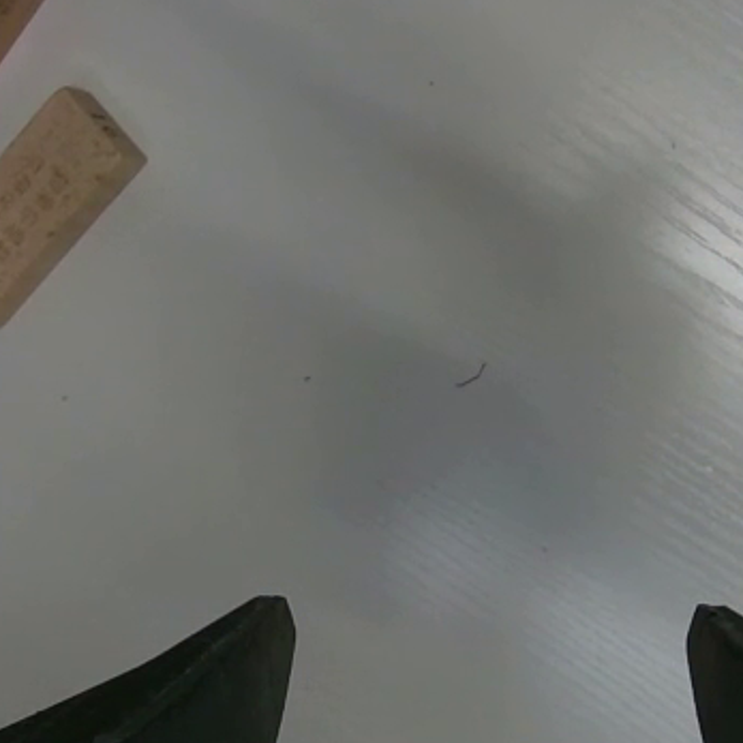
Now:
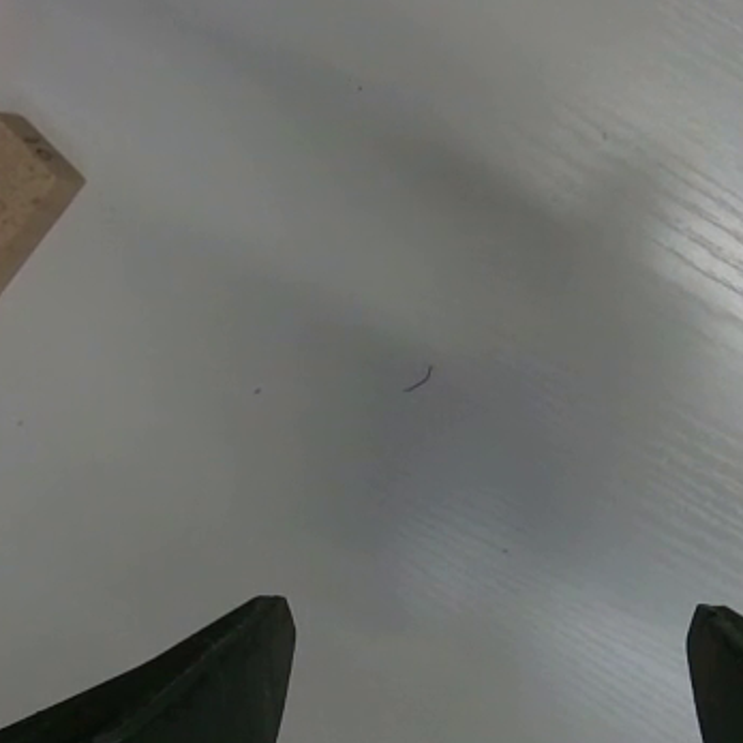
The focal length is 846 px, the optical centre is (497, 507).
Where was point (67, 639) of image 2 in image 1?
[96, 616]
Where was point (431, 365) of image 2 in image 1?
[483, 362]
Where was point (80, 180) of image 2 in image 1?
[142, 160]
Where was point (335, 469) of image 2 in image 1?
[379, 461]
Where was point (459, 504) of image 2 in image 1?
[501, 501]
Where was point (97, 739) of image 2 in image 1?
on the gripper
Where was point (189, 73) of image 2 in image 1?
[260, 59]
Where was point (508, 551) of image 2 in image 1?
[547, 550]
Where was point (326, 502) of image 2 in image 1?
[368, 492]
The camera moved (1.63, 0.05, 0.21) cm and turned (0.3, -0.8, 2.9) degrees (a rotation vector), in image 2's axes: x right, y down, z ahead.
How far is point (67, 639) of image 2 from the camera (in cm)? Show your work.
In image 1: (96, 616)
Lens distortion: small
Corrected for the turn = (96, 616) rotated by (-0.3, 0.8, -2.9) degrees = (116, 640)
Disparity in x = 116 − 67 = 49 px
Pixels from centre = 116 − 497 = -381 px
Depth = (focal length × move right − pixels from centre × move ahead) ÷ disparity = (846 × 1.63 − (-381) × 0.21) ÷ 49 = (1378.98 − (-80.01)) ÷ 49 = 1458.99 ÷ 49 = 29.8 cm
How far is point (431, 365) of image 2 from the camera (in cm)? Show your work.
In image 1: (483, 362)
Lens distortion: small
Corrected for the turn = (483, 362) rotated by (-0.3, 0.8, -2.9) degrees = (488, 367)
Disparity in x = 488 − 431 = 57 px
Pixels from centre = 488 − 497 = -9 px
Depth = (focal length × move right − pixels from centre × move ahead) ÷ disparity = (846 × 1.63 − (-9) × 0.21) ÷ 57 = (1378.98 − (-1.89)) ÷ 57 = 1380.87 ÷ 57 = 24.2 cm
